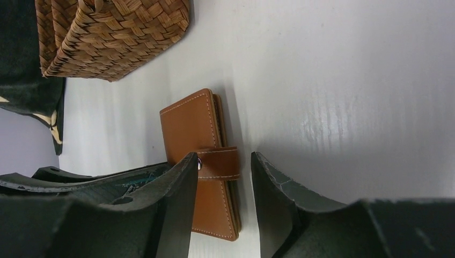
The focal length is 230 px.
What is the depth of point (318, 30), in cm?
11.8
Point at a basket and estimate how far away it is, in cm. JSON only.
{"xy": [103, 37], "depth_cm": 17.6}
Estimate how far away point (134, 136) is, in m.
0.28
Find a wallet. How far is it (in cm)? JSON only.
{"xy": [191, 117], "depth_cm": 17.2}
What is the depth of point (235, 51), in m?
0.16
